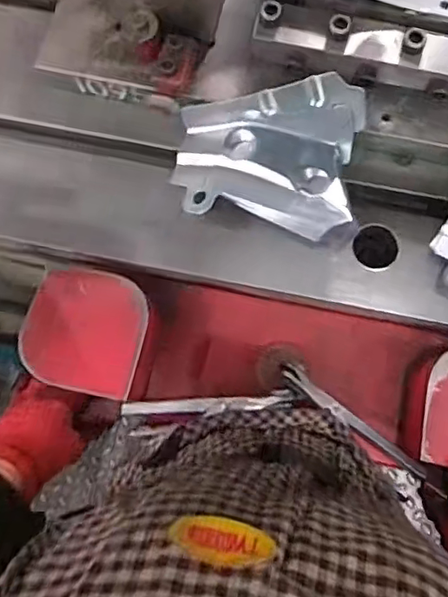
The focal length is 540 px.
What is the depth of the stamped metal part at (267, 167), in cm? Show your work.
Edges: (176, 156), (351, 156)
True size ≈ 18.5 cm
Size in pixels = 351 - 176 = 175 px
Depth = focal length · true size / size in pixels = 540 · 18.5 / 175 = 57.1 cm
